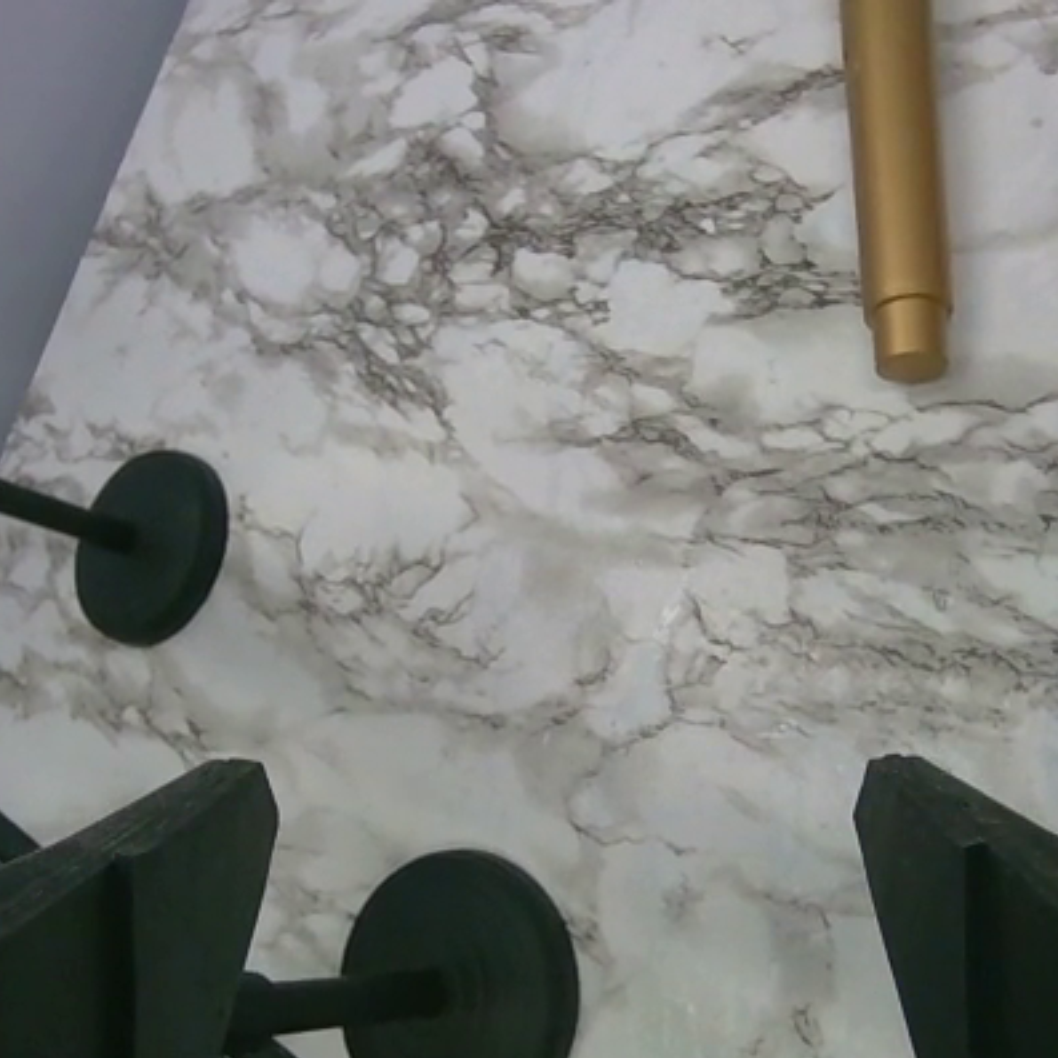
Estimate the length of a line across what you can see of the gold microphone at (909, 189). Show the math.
True size ~ 2.9 cm
Opposite edges: (856, 193), (941, 187)
Size in pixels = sqrt((941 - 856)**2 + (193 - 187)**2) = 85 px
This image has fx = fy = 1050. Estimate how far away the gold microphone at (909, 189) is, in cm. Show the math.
Distance = focal length * true size / size in pixels = 1050 * 2.9 / 85 = 35.8 cm
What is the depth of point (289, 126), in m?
0.602
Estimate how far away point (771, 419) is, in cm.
40.6
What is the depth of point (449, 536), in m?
0.474
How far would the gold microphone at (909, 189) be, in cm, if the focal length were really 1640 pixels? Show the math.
Distance = focal length * true size / size in pixels = 1640 * 2.9 / 85 = 56.0 cm
